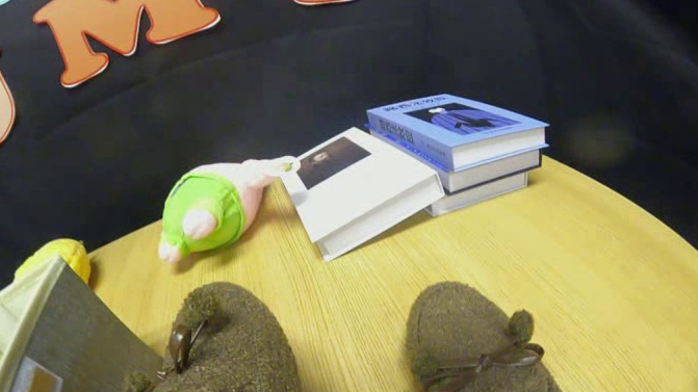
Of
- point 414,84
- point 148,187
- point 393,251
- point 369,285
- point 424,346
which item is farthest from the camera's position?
point 414,84

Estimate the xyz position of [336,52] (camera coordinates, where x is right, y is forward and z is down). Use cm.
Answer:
(-1.1, 67.6, -35.9)

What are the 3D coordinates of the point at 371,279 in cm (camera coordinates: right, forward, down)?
(2.4, 33.3, 9.4)

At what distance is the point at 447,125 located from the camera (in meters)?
0.433

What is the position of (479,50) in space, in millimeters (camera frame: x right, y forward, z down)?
(339, 752, -445)

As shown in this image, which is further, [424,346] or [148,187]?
[148,187]

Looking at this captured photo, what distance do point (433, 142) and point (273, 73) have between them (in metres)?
0.416

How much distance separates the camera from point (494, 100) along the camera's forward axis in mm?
816

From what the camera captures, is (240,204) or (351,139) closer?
(240,204)

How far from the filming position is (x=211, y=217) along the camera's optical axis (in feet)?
1.224

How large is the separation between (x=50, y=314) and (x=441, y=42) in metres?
0.883

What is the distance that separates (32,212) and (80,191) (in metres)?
0.165

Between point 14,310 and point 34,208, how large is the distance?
0.601 metres

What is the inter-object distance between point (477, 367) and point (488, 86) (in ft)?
2.758

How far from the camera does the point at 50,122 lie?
51.8 cm

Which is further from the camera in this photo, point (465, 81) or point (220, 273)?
point (465, 81)

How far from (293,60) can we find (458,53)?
15.52 inches

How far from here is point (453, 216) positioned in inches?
16.47

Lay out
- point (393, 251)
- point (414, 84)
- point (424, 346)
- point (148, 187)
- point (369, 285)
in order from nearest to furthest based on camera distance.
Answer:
1. point (424, 346)
2. point (369, 285)
3. point (393, 251)
4. point (148, 187)
5. point (414, 84)

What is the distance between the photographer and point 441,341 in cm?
17.5

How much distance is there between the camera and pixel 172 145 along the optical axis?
643 mm

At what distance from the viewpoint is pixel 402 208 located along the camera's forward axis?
38.8cm

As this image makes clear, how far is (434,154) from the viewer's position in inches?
16.10
